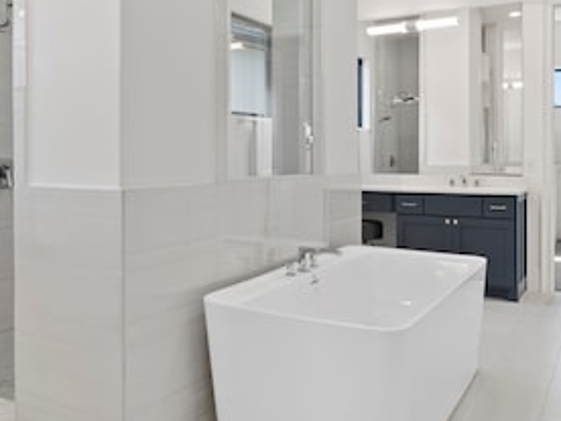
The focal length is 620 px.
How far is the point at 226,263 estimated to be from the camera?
262 cm

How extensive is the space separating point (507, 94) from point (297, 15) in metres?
2.56

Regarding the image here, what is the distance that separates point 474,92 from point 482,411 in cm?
317

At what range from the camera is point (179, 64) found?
234 centimetres

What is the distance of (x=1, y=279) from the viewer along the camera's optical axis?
309 centimetres

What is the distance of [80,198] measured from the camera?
85.0 inches

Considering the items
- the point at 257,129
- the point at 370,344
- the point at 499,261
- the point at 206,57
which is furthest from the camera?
the point at 499,261

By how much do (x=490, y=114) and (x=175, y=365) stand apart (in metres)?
3.90

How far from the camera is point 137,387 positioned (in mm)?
2174

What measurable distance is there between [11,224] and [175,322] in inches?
51.2

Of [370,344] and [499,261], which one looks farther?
[499,261]

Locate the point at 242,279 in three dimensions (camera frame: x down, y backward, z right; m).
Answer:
(0.29, -2.74, -0.17)

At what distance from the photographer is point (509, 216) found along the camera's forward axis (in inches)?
180

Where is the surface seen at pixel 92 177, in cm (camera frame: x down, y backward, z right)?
(-12, -216, -66)

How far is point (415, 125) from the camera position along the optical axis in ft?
17.9

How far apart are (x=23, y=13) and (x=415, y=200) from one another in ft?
11.1

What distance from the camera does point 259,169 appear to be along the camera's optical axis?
2.97m

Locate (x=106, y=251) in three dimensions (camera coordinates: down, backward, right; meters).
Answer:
(0.13, -2.11, -0.60)

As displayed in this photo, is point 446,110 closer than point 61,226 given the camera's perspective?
No

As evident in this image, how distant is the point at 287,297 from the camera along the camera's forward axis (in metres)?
2.67

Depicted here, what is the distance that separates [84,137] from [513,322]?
10.3 feet

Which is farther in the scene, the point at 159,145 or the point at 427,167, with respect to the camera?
the point at 427,167

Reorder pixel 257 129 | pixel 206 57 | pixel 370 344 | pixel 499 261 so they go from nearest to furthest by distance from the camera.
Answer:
pixel 370 344, pixel 206 57, pixel 257 129, pixel 499 261
